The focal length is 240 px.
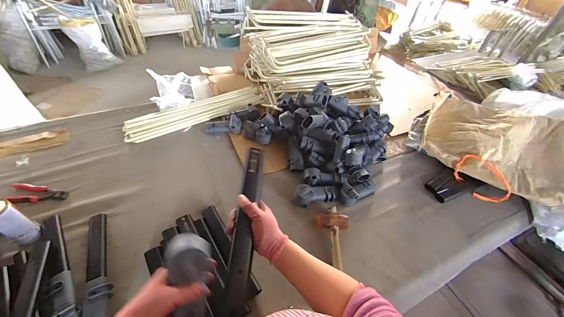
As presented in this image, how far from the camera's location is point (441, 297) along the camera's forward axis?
147.0cm

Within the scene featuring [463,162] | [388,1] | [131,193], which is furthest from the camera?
[388,1]

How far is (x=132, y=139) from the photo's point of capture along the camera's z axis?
3.538 feet

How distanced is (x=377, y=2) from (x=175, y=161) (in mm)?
2000

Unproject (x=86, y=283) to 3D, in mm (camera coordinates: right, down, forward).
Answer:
(-530, 339, 664)

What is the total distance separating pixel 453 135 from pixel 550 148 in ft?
1.145

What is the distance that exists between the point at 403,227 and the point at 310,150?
442 millimetres

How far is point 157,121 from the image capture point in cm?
115.5

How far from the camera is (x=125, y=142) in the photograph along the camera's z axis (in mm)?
1069

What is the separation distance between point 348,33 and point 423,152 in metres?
0.846

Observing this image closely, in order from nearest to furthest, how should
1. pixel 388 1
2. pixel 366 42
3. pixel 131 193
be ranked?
pixel 131 193, pixel 366 42, pixel 388 1

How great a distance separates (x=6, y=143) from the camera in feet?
3.366

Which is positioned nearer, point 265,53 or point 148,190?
point 148,190

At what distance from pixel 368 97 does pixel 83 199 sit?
145.1 centimetres

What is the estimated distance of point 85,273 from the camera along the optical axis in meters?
0.690

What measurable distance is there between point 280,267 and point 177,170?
0.689m

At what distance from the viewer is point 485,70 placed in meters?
2.120

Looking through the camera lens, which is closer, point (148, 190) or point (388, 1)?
point (148, 190)

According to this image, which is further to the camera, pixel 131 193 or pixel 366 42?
pixel 366 42

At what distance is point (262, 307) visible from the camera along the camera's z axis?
0.669m

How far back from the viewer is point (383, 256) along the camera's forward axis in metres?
0.794

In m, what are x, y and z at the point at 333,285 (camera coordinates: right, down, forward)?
(0.091, 0.222, 0.428)

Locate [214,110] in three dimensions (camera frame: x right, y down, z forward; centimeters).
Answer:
(-33.2, -23.6, 120.1)
